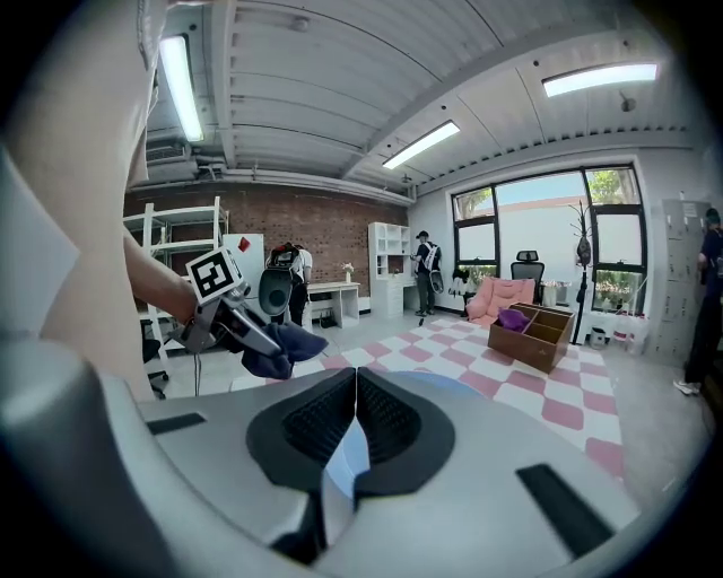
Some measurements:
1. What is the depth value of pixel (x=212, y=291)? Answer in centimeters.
Its depth is about 19.1 centimeters.
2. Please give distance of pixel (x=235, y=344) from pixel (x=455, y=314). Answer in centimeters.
Around 370.6 centimeters.
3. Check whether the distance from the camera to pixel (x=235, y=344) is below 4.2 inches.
no
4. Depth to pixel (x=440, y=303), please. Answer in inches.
Somewhere near 141.6 inches.
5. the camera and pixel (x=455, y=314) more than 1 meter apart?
yes
